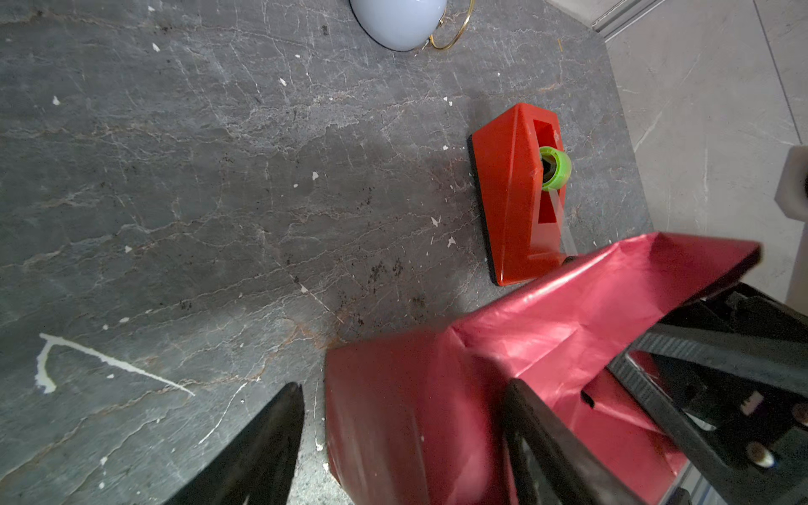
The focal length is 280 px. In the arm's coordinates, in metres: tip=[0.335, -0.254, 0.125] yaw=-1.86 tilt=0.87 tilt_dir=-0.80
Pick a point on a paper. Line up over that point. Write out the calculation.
Paper: pixel (437, 394)
Where the gripper would land: (401, 402)
Gap right in the picture ≈ 0.003 m
Gap up in the picture ≈ 0.005 m
Picture right, in the arm's axes = (cos(yaw), sin(yaw)) = (cos(-1.86), sin(-1.86)) = (-0.285, -0.958)
Picture up, in the arm's axes = (-sin(yaw), cos(yaw)) = (0.958, -0.285)
Move = gap right × picture right + gap up × picture up = 0.003 × (-0.285, -0.958) + 0.005 × (0.958, -0.285) = (0.004, -0.004) m
New position = tip + move = (0.335, -0.254) + (0.004, -0.004) = (0.339, -0.258) m
Length of the move = √(0.004² + (-0.004)²) = 0.006 m
Lined up to begin with (within 0.02 m)? 0.006 < 0.02, so yes
